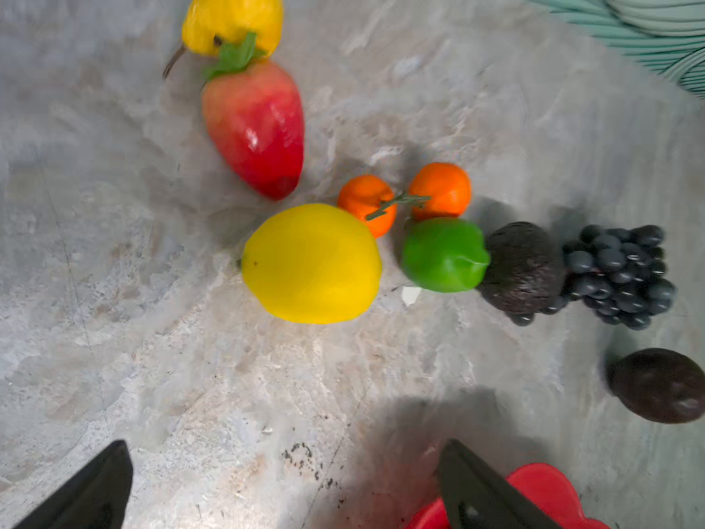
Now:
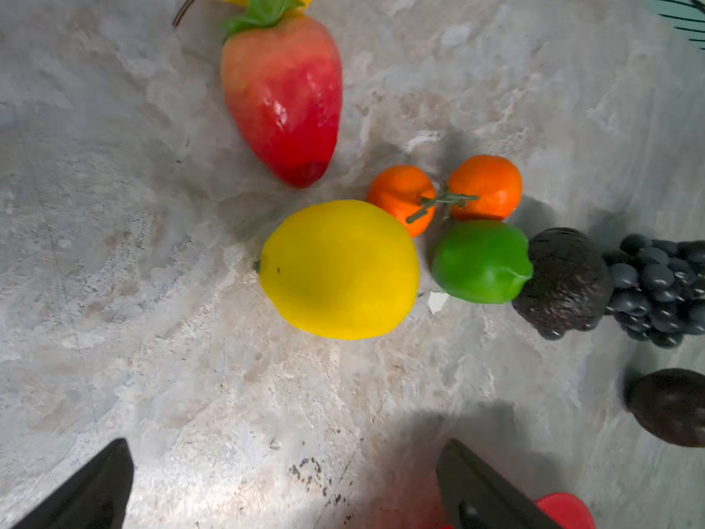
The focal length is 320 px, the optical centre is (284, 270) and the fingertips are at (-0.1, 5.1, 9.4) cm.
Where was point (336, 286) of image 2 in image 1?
[304, 275]
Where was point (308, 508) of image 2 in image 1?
[302, 492]
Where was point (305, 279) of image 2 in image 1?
[278, 270]
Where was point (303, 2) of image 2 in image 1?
[266, 51]
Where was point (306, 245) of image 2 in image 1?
[278, 242]
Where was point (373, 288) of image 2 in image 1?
[336, 274]
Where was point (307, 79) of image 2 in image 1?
[271, 110]
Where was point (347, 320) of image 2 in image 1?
[316, 304]
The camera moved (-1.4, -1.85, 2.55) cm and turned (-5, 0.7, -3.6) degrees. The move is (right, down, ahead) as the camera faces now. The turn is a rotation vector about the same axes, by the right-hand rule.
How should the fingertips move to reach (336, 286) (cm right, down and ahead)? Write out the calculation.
Match in image 1: (304, 275)
Lens distortion: small
With the camera's turn undone = (304, 275) rotated by (5, -0.7, 3.6) degrees = (301, 248)
Parallax in y = 248 - 286 = -38 px
Pixels from centre = 248 - 270 = -22 px
Depth = (focal length * move down - pixels from centre * move ahead) / parallax = (320 * (-1.85) - (-22) * 2.55) / (-38) = (-592 - (-56.1)) / (-38) = -535.9 / (-38) = 14.1 cm
Right of the camera = (x - centre x) * depth / focal length = (336 - 284) * 14.1 / 320 = 2.3 cm
Down from the camera = (y - centre y) * depth / focal length = (286 - 270) * 14.1 / 320 = 0.7 cm
Offset = (right, down, depth) - fingertips = (2.3, 0.7, 14.1) - (-0.1, 5.1, 9.4) = (2.4, -4.4, 4.7) cm
Between the fingers? no
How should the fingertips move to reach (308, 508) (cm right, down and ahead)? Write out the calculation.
Match in image 1: (302, 492)
Lens distortion: small
With the camera's turn undone = (302, 492) rotated by (5, -0.7, 3.6) degrees = (285, 453)
Parallax in y = 453 - 508 = -55 px
Pixels from centre = 453 - 270 = 183 px
Depth = (focal length * move down - pixels from centre * move ahead) / parallax = (320 * (-1.85) - 183 * 2.55) / (-55) = (-592 - 466.65) / (-55) = -1058.65 / (-55) = 19.2 cm
Right of the camera: about 1.5 cm
Down from the camera: about 13.3 cm
Offset = (right, down, depth) - fingertips = (1.5, 13.3, 19.2) - (-0.1, 5.1, 9.4) = (1.6, 8.2, 9.8) cm
Between the fingers? no
